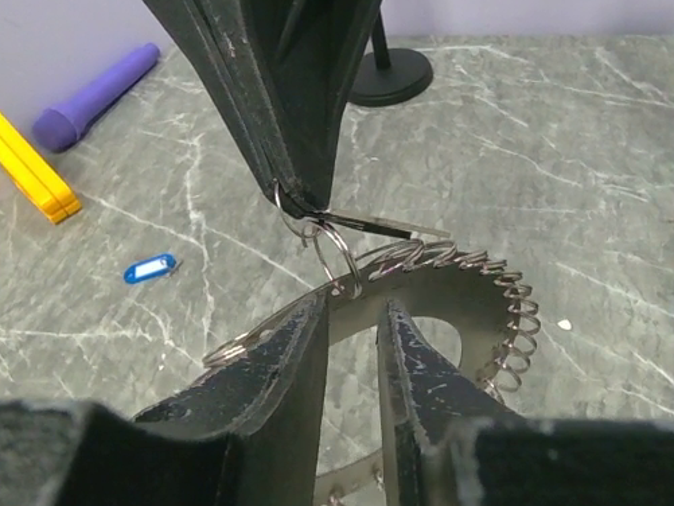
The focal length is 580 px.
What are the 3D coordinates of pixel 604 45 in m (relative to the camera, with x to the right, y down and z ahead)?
(0.307, -0.238, 0.638)

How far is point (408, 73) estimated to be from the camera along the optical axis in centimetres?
66.3

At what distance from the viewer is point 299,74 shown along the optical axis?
0.479 ft

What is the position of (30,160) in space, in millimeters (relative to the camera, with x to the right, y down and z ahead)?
(-315, -96, 617)

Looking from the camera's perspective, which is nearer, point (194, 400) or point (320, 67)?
point (194, 400)

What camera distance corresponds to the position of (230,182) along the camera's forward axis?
24.13 inches

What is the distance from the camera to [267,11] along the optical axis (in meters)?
0.14

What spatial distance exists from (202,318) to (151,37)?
1.842ft

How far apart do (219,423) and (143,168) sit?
0.64 m

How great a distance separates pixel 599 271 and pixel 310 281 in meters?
0.23

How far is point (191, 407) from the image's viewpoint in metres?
0.08

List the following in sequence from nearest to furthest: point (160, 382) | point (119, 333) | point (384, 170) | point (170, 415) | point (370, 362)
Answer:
point (170, 415) < point (370, 362) < point (160, 382) < point (119, 333) < point (384, 170)

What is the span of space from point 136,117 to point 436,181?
426 mm

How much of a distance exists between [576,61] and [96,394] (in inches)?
22.88

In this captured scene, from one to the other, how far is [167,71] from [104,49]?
0.09 metres

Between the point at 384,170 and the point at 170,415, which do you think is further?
the point at 384,170

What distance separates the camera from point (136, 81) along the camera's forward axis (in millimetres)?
831

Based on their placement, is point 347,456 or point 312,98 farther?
point 347,456

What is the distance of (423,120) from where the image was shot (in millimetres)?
614

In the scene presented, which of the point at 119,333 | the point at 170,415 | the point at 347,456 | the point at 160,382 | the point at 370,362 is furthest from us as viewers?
the point at 119,333

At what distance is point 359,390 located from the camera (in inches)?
16.01

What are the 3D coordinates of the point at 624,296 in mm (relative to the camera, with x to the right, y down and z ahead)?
(209, 32, 407)

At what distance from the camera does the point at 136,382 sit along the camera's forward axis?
0.46 m
